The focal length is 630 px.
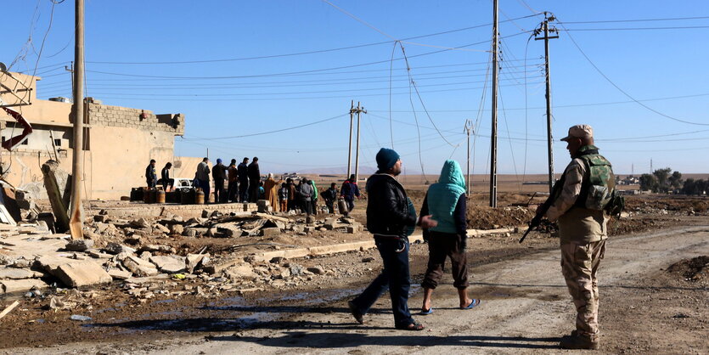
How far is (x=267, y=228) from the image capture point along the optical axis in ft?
53.2

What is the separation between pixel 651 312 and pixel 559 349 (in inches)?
87.8

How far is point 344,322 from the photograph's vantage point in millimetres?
6586

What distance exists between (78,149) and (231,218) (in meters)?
5.20

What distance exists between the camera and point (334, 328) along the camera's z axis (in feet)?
20.7

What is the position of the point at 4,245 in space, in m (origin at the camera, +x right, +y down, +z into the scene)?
(-6.15, 1.19, 11.02)

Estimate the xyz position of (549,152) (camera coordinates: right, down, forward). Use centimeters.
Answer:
(1005, -129, 3225)

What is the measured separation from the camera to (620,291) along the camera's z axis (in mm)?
8602

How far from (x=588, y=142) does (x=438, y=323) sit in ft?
7.79

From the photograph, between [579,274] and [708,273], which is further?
[708,273]

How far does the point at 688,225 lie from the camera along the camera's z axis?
24984 millimetres

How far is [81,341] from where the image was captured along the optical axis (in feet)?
18.9

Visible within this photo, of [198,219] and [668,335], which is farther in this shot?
[198,219]

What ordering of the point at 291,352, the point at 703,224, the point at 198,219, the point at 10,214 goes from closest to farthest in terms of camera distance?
the point at 291,352 → the point at 10,214 → the point at 198,219 → the point at 703,224

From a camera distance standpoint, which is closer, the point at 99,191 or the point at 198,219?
the point at 198,219

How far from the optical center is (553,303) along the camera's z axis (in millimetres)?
7676

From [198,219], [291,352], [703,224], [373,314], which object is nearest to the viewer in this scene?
[291,352]

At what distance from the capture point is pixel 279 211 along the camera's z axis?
24406 mm

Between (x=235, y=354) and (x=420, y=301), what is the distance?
3.09m

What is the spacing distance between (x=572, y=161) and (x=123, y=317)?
4993 millimetres

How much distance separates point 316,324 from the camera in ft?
21.2

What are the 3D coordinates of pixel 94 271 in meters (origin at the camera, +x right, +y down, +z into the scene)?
(-3.81, 1.38, 9.20)

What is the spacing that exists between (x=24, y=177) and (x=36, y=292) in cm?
2035
